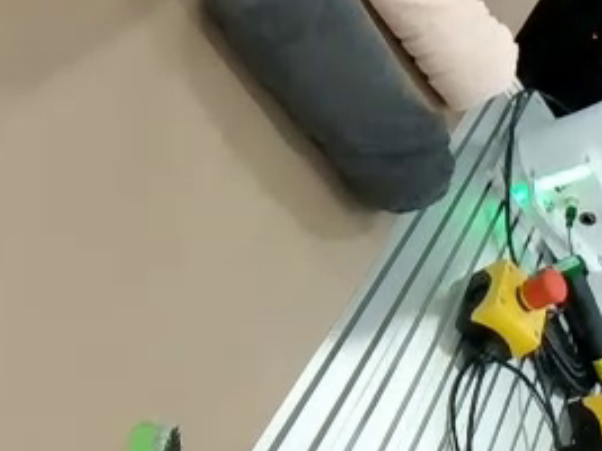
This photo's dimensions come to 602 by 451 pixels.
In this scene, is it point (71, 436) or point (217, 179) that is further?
point (217, 179)

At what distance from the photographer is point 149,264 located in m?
0.420

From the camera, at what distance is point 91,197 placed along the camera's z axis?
40.8cm

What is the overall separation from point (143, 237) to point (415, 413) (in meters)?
0.396

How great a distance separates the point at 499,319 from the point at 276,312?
0.393 metres

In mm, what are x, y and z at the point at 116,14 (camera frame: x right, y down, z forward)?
(-110, -122, 461)

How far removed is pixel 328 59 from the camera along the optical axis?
1.599 ft

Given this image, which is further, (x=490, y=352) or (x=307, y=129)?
(x=490, y=352)

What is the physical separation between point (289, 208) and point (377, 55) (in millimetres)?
110

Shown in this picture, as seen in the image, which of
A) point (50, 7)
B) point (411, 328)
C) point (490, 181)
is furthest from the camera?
point (490, 181)

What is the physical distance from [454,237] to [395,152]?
388 millimetres

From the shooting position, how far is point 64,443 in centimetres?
35.1

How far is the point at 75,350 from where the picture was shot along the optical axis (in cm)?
37.3

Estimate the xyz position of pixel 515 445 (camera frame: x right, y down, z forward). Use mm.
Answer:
(219, 230, 809)

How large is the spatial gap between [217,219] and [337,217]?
100 millimetres

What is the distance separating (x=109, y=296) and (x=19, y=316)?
5.1 centimetres

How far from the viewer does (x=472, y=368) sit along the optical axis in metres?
0.806

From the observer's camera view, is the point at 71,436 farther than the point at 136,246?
No

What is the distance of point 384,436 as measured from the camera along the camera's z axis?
693 mm

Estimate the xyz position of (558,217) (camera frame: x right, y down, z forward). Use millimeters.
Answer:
(321, -9, 992)

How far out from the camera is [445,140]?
1.718ft

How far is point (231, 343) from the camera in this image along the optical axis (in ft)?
1.440

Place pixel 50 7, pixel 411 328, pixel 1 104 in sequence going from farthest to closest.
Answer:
pixel 411 328
pixel 50 7
pixel 1 104
